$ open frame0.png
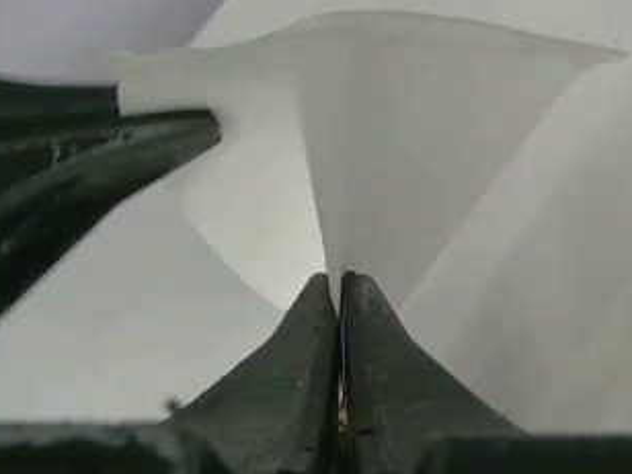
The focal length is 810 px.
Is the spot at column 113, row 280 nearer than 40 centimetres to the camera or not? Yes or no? no
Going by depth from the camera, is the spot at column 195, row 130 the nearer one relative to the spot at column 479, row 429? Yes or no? no
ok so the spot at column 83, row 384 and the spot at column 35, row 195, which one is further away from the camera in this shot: the spot at column 83, row 384
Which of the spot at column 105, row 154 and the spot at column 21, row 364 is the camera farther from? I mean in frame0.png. the spot at column 21, row 364
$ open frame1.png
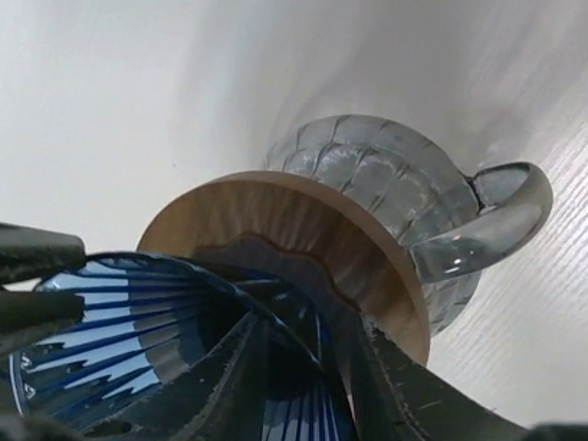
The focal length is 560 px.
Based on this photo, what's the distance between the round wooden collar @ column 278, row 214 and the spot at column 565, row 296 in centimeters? 15.5 centimetres
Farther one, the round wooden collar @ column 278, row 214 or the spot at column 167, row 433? the round wooden collar @ column 278, row 214
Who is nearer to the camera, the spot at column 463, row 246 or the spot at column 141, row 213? the spot at column 463, row 246
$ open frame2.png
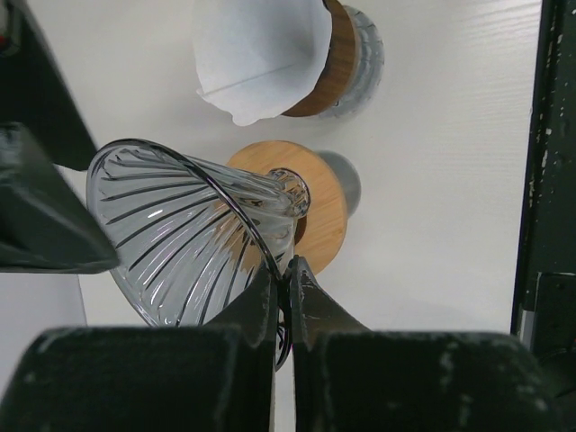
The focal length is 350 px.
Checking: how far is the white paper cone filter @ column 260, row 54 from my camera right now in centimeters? 27.6 centimetres
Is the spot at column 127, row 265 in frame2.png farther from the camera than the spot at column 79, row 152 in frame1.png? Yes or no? no
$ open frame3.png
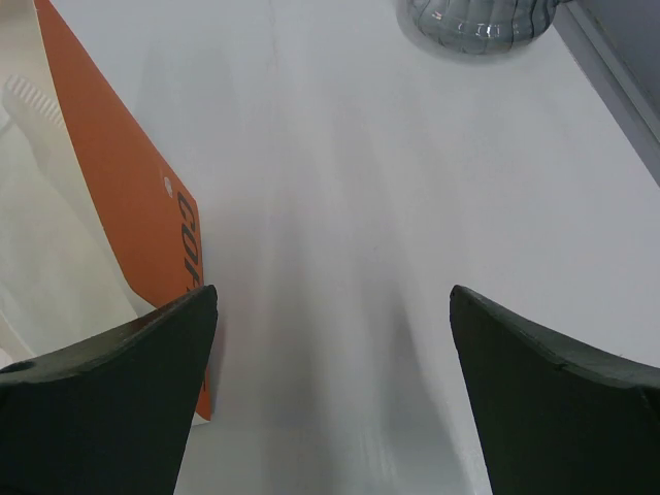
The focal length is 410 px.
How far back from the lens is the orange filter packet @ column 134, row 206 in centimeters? 14.7 centimetres
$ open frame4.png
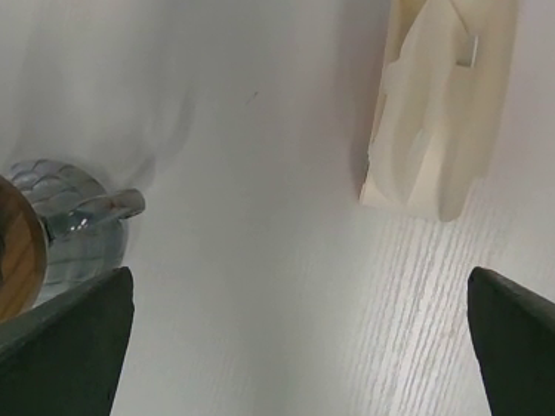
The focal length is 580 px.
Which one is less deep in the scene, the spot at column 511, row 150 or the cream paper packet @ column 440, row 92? the cream paper packet @ column 440, row 92
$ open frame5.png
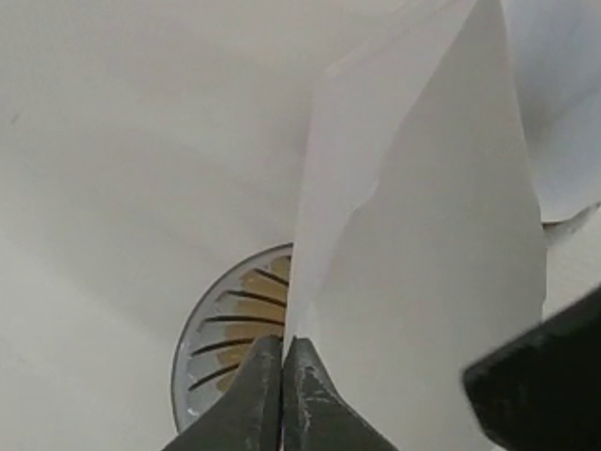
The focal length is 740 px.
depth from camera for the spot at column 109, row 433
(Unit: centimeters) 49.6 centimetres
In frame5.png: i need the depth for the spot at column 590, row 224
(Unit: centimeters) 43.3 centimetres
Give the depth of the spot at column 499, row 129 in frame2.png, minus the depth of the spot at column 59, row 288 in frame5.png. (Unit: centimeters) -19.1 centimetres
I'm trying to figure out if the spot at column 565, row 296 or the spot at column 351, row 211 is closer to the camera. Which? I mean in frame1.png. the spot at column 351, row 211
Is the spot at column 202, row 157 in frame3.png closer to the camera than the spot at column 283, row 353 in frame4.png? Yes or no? yes
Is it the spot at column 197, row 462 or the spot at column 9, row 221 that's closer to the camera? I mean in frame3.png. the spot at column 9, row 221
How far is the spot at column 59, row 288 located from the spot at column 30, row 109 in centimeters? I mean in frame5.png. 13.6 centimetres
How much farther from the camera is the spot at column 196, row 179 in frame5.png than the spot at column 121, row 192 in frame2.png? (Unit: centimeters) 34.1 centimetres
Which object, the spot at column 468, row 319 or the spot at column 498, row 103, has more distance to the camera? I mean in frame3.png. the spot at column 498, row 103
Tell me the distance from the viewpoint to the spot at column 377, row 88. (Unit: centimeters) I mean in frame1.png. 24.2 centimetres
